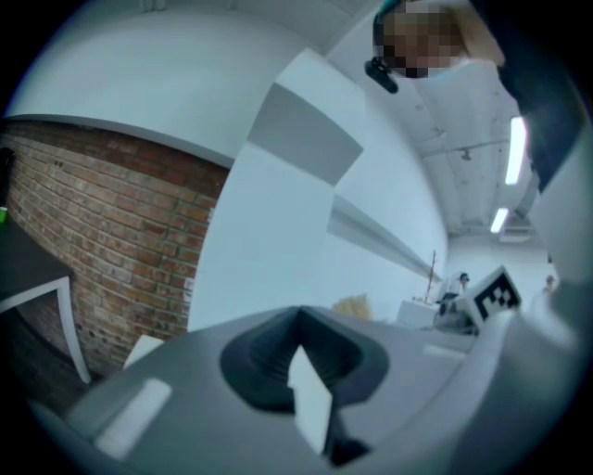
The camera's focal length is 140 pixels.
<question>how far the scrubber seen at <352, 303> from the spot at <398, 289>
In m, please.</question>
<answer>roughly 1.689 meters</answer>
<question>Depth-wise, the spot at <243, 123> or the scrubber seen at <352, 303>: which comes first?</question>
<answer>the scrubber seen at <352, 303></answer>
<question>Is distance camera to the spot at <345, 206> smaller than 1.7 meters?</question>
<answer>yes</answer>
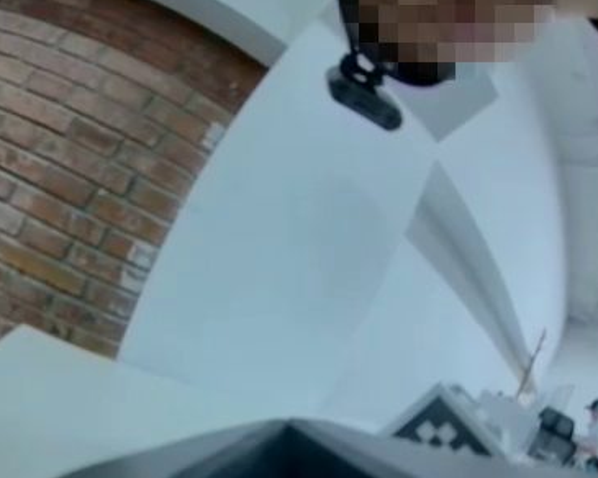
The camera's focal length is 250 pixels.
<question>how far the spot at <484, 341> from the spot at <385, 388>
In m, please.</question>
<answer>roughly 0.917 meters</answer>
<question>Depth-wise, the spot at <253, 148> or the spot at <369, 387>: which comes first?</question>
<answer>the spot at <253, 148></answer>
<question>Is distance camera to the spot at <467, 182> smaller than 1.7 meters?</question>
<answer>yes</answer>
